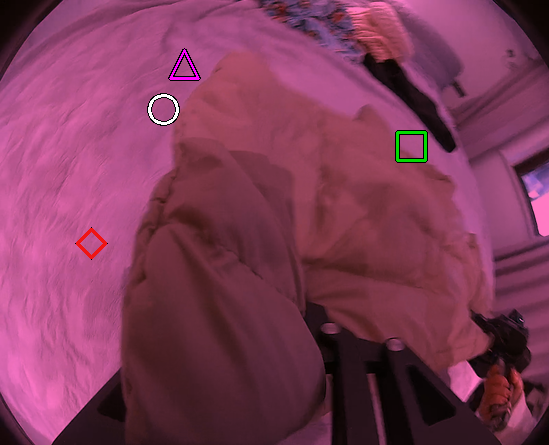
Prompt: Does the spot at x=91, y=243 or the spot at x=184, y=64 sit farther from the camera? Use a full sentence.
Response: Ranking the spot at x=91, y=243 and the spot at x=184, y=64 by depth, the farther comes out as the spot at x=184, y=64.

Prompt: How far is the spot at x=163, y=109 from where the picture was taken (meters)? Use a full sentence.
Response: Relative to the camera, the spot at x=163, y=109 sits at a depth of 0.175m.

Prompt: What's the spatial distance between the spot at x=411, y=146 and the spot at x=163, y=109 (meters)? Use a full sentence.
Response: In the real scene, the spot at x=411, y=146 and the spot at x=163, y=109 are separated by 0.495m, point to point.

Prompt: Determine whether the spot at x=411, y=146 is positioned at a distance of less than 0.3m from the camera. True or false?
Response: false

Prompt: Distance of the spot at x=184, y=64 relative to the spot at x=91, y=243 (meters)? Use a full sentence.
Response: The spot at x=91, y=243 and the spot at x=184, y=64 sit about 0.245m from each other.

